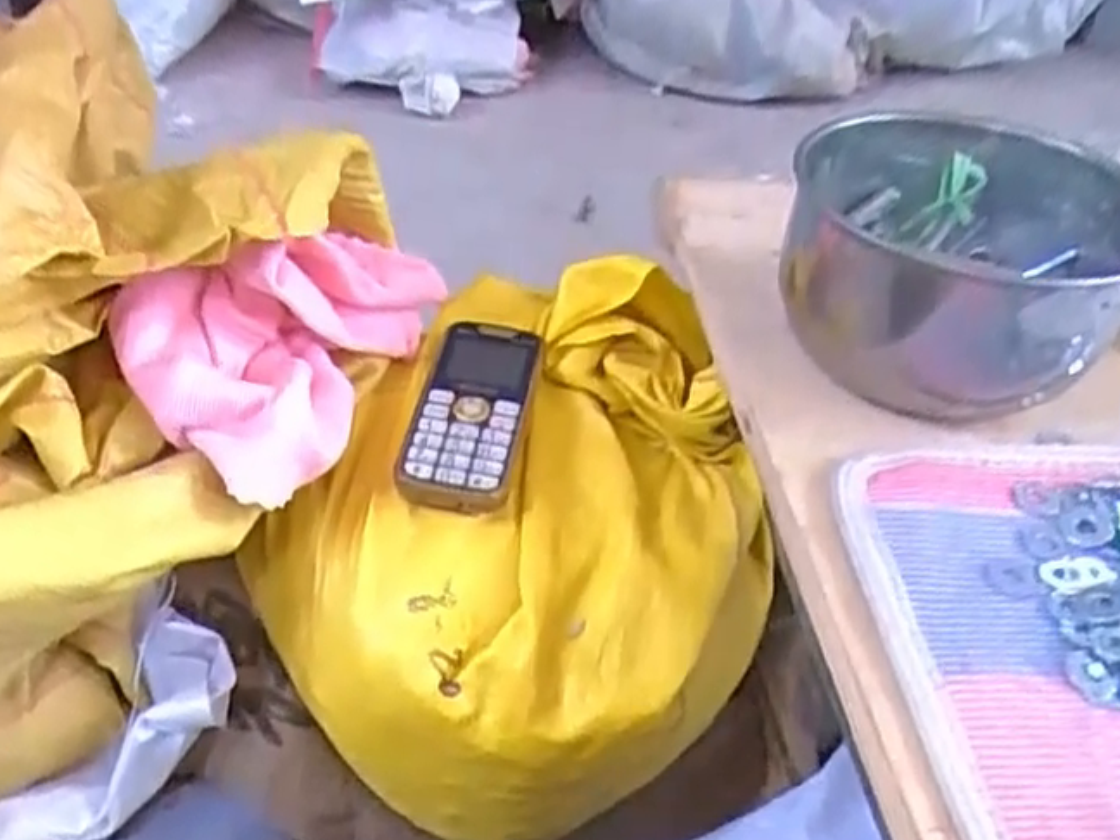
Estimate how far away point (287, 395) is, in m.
0.519
